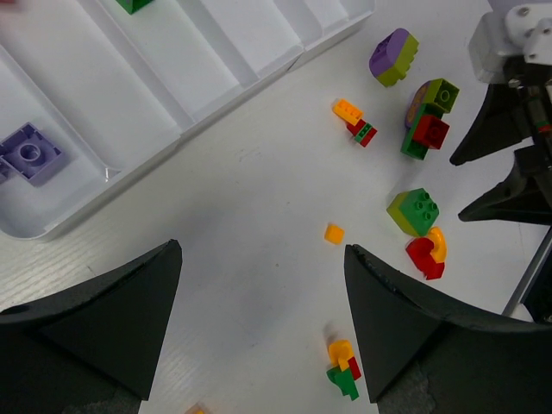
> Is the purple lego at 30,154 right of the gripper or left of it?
Left
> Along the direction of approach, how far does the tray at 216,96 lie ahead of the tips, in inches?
About 8 in
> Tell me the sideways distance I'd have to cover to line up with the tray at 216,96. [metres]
0.05 m left
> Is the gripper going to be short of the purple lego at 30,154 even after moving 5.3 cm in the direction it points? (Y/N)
Y
